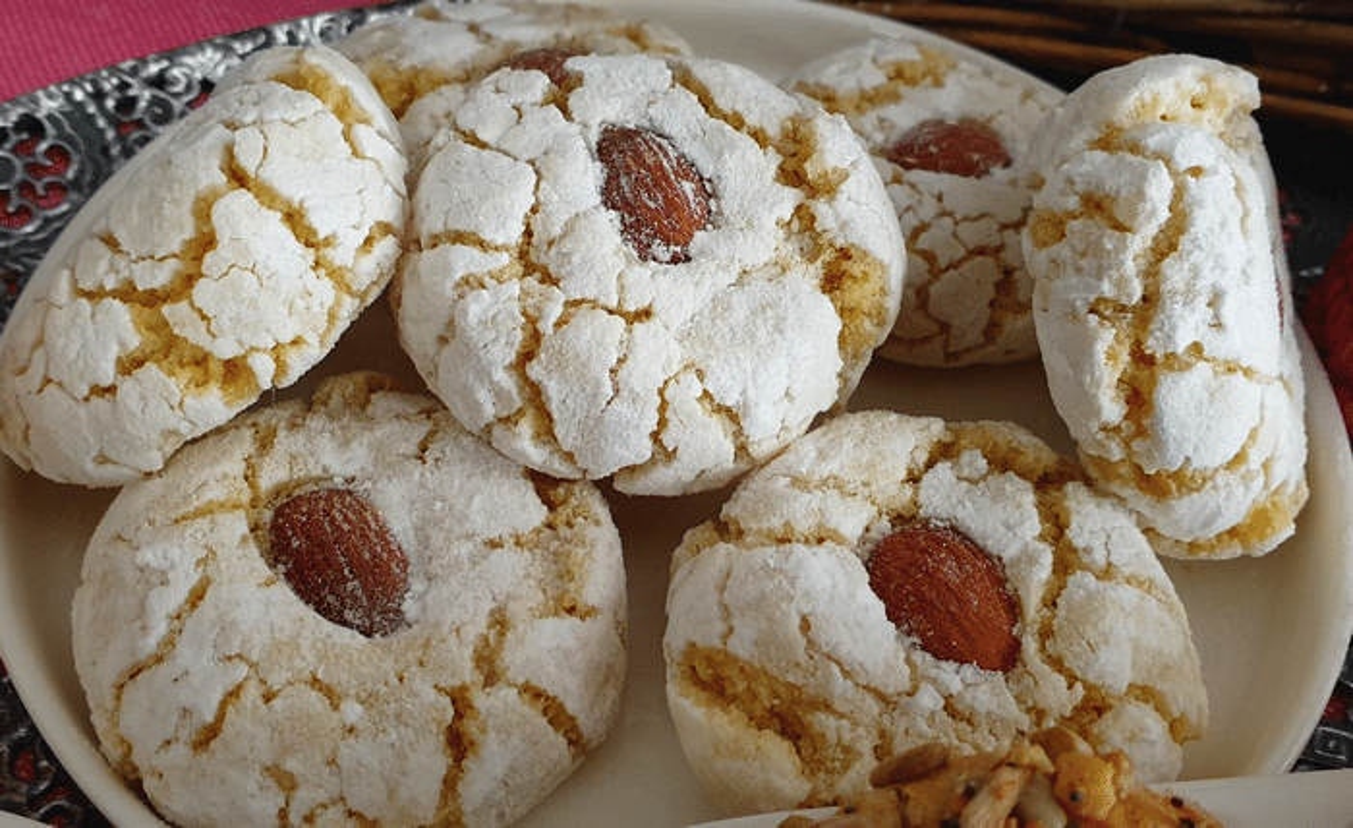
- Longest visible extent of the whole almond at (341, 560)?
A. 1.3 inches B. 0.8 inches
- B
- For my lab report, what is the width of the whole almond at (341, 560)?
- 0.5 inches
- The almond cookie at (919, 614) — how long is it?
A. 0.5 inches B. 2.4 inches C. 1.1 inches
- B
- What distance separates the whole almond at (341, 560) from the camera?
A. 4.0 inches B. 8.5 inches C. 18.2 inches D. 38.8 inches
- B
